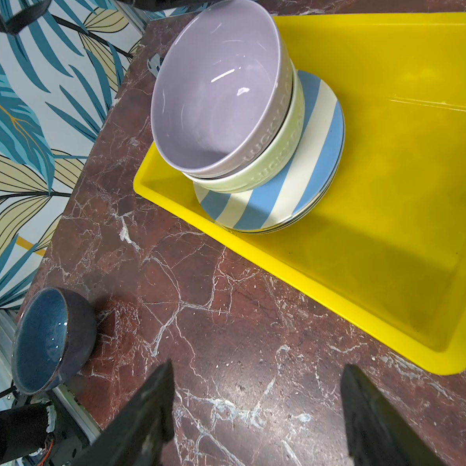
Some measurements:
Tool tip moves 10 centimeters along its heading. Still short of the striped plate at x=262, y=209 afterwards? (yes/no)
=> Yes.
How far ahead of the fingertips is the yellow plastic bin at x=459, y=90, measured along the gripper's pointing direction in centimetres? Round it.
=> Roughly 22 centimeters.
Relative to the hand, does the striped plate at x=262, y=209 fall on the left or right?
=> Right.
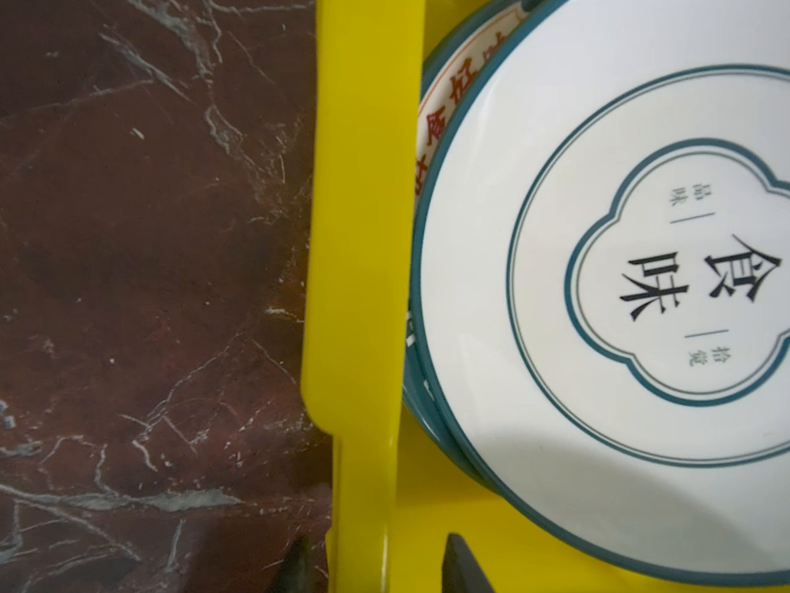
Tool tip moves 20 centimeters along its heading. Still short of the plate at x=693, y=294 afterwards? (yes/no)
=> No.
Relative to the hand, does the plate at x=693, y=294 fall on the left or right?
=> Right.
